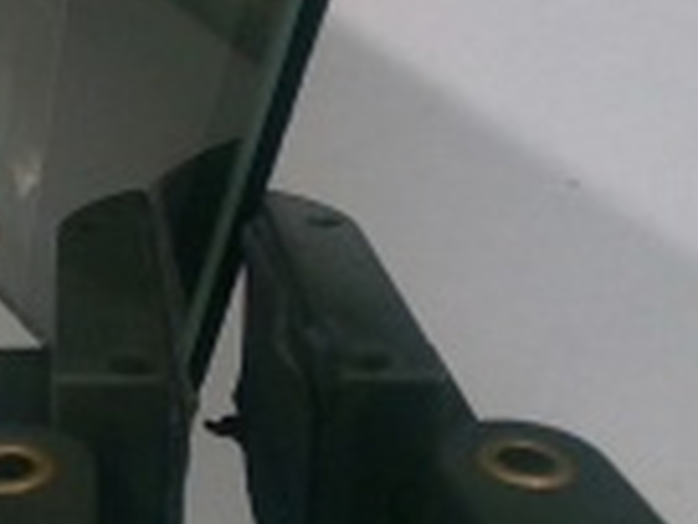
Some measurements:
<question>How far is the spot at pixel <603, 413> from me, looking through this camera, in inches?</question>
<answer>It's 6.6 in away.</answer>
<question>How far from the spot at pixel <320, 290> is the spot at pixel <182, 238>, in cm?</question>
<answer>About 1.3 cm apart.</answer>
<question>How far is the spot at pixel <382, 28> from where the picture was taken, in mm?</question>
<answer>The spot at pixel <382, 28> sits about 209 mm away.</answer>
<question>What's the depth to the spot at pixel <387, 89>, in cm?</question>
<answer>It's roughly 20.0 cm from the lens.</answer>
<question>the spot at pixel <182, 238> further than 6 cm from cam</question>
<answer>Yep</answer>
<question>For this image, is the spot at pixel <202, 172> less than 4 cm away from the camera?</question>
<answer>Nope</answer>
